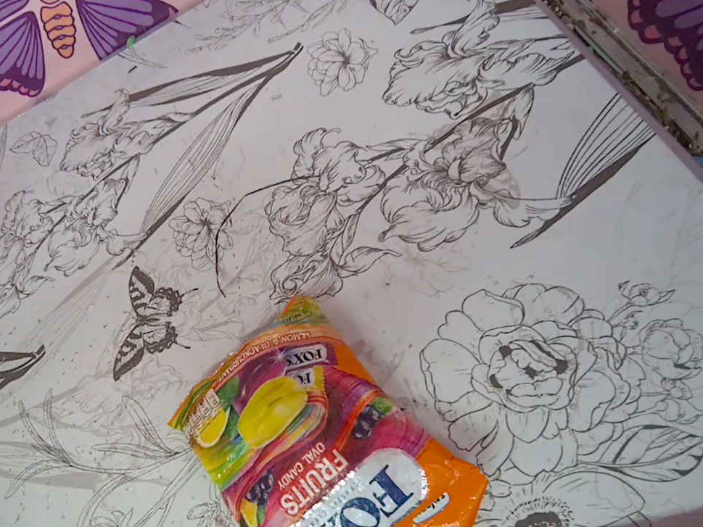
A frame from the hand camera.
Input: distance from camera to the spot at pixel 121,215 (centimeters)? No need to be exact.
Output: 41 centimeters
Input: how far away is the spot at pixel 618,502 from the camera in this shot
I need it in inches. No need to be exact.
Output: 11 inches
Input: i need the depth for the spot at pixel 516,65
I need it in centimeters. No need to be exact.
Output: 42 centimeters
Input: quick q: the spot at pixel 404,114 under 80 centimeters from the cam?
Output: Yes
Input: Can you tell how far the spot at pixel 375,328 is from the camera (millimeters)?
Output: 343 millimeters
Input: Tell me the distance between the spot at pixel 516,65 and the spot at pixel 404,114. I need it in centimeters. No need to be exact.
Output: 8 centimeters
